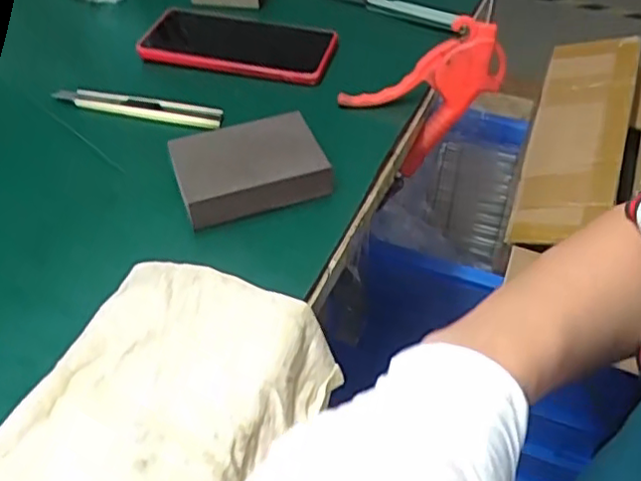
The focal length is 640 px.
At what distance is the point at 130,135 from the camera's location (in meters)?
0.460

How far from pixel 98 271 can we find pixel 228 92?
190 millimetres

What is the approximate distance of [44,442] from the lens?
11.90 inches

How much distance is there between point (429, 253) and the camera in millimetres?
693

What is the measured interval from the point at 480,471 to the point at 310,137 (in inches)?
10.36

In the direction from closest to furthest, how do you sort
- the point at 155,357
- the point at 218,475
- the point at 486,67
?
1. the point at 218,475
2. the point at 155,357
3. the point at 486,67

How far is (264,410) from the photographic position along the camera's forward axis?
12.79 inches

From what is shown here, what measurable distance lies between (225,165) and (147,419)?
162 millimetres

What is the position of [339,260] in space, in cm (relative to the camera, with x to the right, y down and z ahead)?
(1.2, 1.3, 39.3)

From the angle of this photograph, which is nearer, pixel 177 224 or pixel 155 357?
pixel 155 357

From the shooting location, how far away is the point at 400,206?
76.6 cm

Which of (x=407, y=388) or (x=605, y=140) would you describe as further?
(x=605, y=140)

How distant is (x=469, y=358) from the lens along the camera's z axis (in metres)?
0.260

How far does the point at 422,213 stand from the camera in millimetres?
761

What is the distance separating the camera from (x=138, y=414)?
31.0 centimetres

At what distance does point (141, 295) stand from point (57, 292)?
0.220ft

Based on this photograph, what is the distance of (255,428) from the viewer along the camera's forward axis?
0.316 metres

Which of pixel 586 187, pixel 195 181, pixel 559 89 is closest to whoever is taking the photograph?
pixel 195 181

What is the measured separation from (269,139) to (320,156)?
3.5 cm

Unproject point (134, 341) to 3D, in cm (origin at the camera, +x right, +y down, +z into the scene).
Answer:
(-9.8, 5.3, 33.7)

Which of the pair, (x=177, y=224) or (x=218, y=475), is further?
(x=177, y=224)

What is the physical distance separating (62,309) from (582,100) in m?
0.587

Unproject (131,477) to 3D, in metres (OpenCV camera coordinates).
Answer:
(-0.086, 0.108, 0.291)
